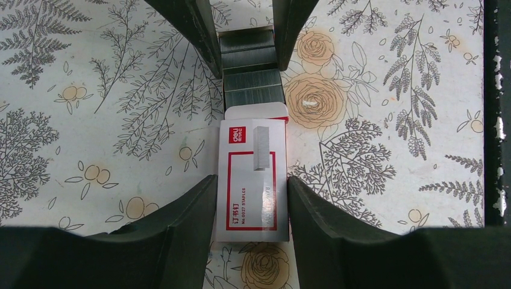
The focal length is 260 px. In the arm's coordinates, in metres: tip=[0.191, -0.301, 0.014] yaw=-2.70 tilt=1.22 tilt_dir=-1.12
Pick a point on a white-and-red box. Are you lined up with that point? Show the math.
White-and-red box: pixel (252, 219)
Spot straight below the gripper: (252, 179)
Error right in the picture ≈ 0.000 m
Error up in the picture ≈ -0.022 m
Picture right, in the arm's axes = (cos(yaw), sin(yaw)) = (cos(-2.70), sin(-2.70)) = (-0.904, -0.427)
Picture up, in the arm's axes = (-sin(yaw), cos(yaw)) = (0.427, -0.904)
Move = error right * picture right + error up * picture up = 0.000 * (-0.904, -0.427) + (-0.022) * (0.427, -0.904) = (-0.009, 0.020) m
Target = tip + move = (0.191, -0.301) + (-0.009, 0.020) = (0.182, -0.281) m
Length of the move = sqrt((-0.009)^2 + 0.020^2) = 0.022 m
Lined up (within 0.02 m)? 0.022 >= 0.02, so no
